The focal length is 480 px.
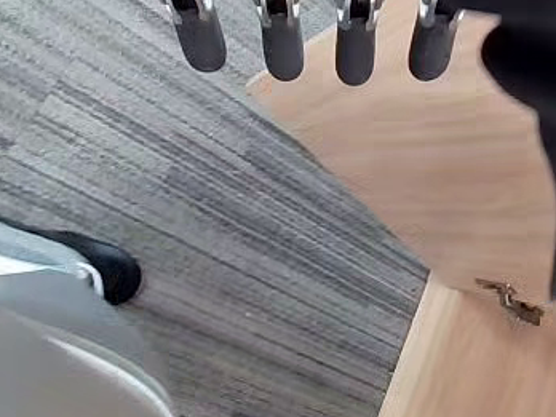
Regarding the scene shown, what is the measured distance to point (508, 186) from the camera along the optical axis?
15.97 inches

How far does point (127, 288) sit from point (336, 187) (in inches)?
11.95

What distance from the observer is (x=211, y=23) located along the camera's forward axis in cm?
14.5

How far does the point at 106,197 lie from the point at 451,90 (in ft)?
1.347

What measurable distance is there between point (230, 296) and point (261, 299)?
4.2 centimetres

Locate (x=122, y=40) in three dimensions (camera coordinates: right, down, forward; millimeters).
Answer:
(-182, -200, 589)

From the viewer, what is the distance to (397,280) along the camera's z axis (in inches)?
29.49

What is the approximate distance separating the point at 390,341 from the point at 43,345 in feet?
1.945

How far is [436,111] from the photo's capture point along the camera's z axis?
38.1 centimetres

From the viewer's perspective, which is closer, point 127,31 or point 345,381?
point 127,31

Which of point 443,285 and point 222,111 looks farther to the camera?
point 443,285

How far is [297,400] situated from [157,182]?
0.345 metres

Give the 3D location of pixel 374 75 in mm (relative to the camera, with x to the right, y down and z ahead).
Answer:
(82, -112, 396)

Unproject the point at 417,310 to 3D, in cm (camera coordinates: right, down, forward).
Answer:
(22.2, 16.1, 76.5)

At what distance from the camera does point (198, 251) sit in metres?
0.629

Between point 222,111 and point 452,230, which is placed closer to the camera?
point 452,230

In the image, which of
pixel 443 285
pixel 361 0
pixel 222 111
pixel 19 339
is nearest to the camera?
pixel 361 0

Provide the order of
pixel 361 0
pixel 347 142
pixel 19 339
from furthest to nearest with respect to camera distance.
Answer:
pixel 347 142 → pixel 19 339 → pixel 361 0

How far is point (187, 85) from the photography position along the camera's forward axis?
2.031 feet

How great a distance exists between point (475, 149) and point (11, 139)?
47.4 centimetres

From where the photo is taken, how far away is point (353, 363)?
72.2 cm

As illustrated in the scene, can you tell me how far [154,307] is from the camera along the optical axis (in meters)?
0.611

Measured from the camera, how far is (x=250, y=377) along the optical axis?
0.659 m
